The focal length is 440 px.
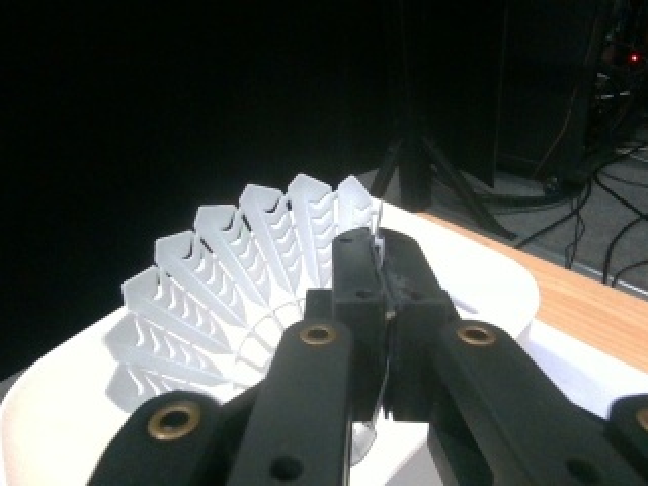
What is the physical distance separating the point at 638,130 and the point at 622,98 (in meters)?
0.407

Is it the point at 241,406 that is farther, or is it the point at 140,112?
the point at 140,112

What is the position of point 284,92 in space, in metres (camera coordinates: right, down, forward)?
(-0.111, -0.427, 1.245)

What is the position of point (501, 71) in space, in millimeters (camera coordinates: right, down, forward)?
(482, -465, 1187)

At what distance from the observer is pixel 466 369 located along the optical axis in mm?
64

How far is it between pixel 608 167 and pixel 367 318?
1882 millimetres

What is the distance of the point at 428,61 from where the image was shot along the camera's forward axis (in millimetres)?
1319

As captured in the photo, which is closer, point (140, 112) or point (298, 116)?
point (140, 112)

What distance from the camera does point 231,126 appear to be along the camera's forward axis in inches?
46.54

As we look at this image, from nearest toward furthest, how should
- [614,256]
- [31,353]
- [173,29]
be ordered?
[173,29]
[31,353]
[614,256]

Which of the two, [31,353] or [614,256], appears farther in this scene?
[614,256]

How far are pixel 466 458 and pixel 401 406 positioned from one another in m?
0.016

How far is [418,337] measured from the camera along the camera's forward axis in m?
0.078

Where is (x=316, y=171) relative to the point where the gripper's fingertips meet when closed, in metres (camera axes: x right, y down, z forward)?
(-0.032, -0.237, 1.305)

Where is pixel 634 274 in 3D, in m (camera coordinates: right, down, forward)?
(0.860, 0.087, 1.203)

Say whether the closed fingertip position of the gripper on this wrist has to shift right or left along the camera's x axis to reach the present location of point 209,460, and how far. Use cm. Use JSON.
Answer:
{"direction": "left", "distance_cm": 2.4}

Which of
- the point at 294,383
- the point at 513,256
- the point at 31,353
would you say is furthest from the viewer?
the point at 31,353

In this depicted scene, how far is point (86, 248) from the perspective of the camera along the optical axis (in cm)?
105.9

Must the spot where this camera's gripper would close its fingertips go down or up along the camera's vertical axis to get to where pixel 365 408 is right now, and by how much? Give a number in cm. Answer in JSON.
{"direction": "down", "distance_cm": 2.4}

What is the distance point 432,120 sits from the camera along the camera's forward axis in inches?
56.16

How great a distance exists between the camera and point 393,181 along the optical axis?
5.334 ft

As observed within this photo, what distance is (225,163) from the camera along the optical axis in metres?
1.210

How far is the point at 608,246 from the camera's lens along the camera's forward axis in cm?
130.8

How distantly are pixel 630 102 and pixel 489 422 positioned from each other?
183.6 centimetres

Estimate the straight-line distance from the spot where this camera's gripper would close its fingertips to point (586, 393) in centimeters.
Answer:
30.5

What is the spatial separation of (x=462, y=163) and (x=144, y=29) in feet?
3.249

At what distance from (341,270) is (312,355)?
2.6 centimetres
